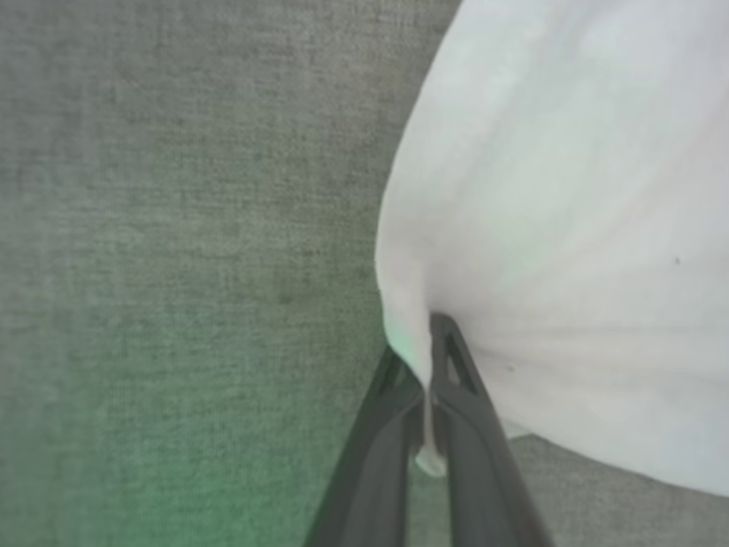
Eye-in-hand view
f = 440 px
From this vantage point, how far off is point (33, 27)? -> 8.1 cm.
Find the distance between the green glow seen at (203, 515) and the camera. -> 8.8 cm.
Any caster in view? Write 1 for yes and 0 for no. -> 0
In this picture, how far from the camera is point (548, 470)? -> 9.1 cm.
